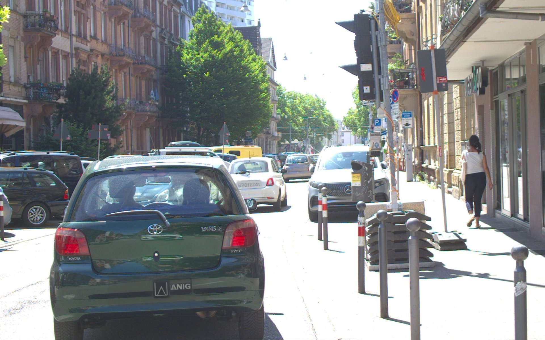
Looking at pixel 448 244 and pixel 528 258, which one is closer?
pixel 528 258

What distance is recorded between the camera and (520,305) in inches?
350

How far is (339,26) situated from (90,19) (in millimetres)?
54896

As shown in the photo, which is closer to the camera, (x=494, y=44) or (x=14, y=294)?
(x=14, y=294)

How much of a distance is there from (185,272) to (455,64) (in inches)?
478

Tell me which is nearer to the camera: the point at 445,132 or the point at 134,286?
the point at 134,286

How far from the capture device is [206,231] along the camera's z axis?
7.01m

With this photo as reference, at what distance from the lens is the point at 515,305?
28.9 feet

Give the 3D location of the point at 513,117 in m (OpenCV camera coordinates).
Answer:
(3.76, -0.76, 15.10)

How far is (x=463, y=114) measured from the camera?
2214 cm

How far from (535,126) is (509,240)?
73.3 inches

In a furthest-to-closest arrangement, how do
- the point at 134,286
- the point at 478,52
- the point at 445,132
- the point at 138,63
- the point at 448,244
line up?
the point at 138,63
the point at 445,132
the point at 478,52
the point at 448,244
the point at 134,286

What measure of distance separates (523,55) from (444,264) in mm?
5896

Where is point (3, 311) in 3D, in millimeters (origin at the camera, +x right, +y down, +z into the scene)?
(-2694, 1460, 9817)

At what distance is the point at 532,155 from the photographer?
1736 centimetres

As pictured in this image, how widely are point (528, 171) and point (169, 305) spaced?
11767 mm

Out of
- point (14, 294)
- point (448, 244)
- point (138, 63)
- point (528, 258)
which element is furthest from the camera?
point (138, 63)

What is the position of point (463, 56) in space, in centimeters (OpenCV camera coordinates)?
(330, -187, 1659)

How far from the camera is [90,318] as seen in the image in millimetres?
6868

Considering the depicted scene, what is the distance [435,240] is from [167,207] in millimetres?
7111

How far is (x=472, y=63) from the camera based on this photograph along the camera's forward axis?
1791 cm

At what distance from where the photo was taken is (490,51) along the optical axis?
15738 mm

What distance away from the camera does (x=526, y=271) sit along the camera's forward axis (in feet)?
35.6
